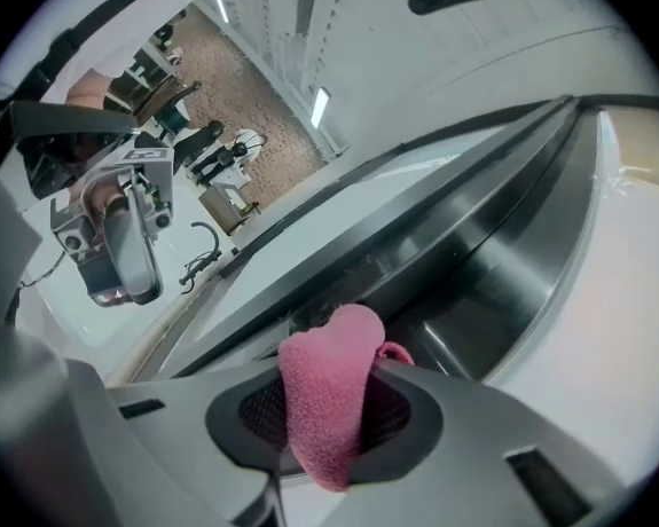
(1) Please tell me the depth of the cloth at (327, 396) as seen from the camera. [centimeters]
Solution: approximately 6.8 cm
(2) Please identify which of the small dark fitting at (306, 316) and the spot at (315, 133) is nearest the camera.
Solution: the small dark fitting at (306, 316)
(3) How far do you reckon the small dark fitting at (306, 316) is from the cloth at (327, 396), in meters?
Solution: approximately 0.082 m
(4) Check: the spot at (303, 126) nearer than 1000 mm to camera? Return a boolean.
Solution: false
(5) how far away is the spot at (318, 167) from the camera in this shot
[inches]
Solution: approximately 135.4 in
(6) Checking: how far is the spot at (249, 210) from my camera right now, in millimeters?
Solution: approximately 1790 mm
